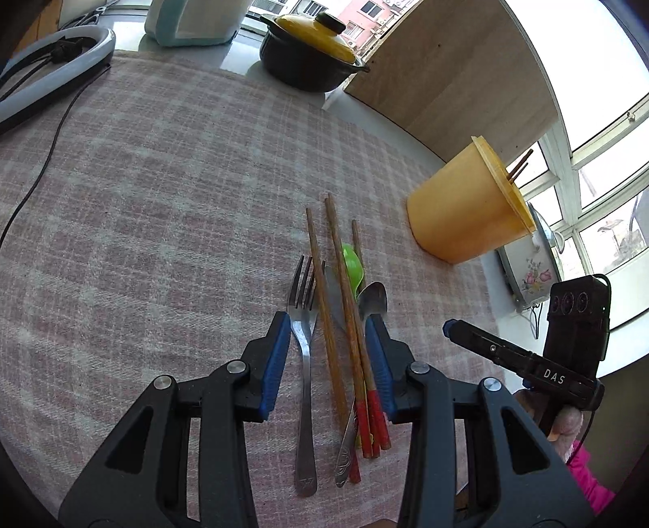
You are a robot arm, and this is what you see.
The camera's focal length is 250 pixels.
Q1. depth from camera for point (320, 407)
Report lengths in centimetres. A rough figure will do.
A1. 15 centimetres.

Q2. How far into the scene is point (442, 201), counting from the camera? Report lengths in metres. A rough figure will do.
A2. 0.27 metres.

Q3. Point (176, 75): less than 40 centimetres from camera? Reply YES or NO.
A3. YES.

